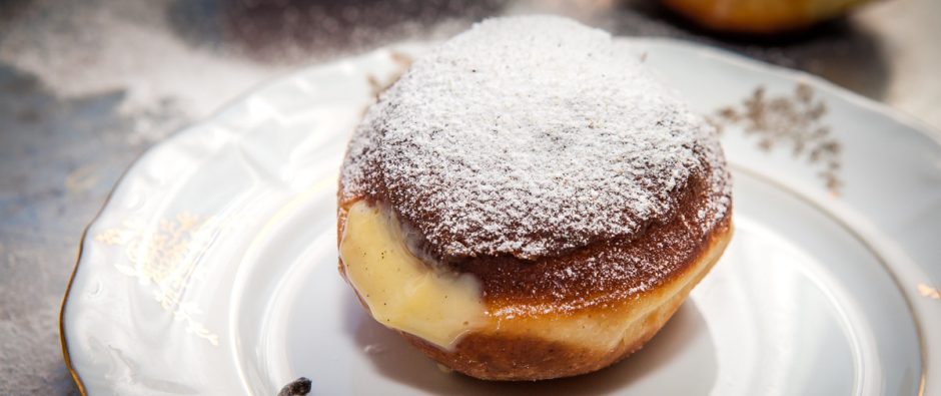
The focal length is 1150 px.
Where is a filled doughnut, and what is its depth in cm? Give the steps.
Position in the image: (530, 201)
Opposite edges: (337, 225), (728, 176)
Size in pixels = √((728 − 337)² + (225 − 176)²) = 394 px
True size ≈ 8.3 cm
Depth = focal length × true size / size in pixels = 1150 × 8.3 / 394 = 24.2 cm
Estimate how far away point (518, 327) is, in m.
0.23
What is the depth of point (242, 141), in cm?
30.8
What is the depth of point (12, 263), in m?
0.30
